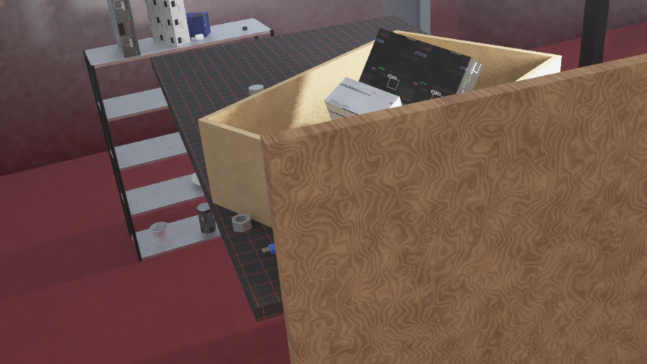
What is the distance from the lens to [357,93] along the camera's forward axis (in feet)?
3.914

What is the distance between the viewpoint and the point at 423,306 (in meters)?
0.729

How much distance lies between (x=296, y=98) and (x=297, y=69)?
1.872ft

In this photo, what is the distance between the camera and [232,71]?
1.968 metres

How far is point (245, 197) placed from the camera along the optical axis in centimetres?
122.1

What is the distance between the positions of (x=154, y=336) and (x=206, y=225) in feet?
2.090

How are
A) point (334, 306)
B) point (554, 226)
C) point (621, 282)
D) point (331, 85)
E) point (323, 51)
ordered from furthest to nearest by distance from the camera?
point (323, 51)
point (331, 85)
point (621, 282)
point (554, 226)
point (334, 306)

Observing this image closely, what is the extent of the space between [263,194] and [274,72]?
0.817 m

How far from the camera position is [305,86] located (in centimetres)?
139.5

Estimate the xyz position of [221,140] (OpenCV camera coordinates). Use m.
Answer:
(-0.178, -0.072, 1.197)

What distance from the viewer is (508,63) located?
143.0 centimetres

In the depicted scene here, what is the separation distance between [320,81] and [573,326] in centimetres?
77.4

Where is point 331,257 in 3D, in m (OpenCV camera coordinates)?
(0.007, 0.072, 0.661)

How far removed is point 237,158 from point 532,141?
0.617 m

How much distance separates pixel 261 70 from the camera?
1953mm

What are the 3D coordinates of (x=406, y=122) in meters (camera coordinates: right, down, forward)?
(0.075, -0.054, 0.623)

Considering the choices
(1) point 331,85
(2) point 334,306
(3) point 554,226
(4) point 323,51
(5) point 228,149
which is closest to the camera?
(2) point 334,306

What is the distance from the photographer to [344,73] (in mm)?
1478

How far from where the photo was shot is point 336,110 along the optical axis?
3.942ft

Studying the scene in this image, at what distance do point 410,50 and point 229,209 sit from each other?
1.433ft

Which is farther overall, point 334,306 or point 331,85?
point 331,85
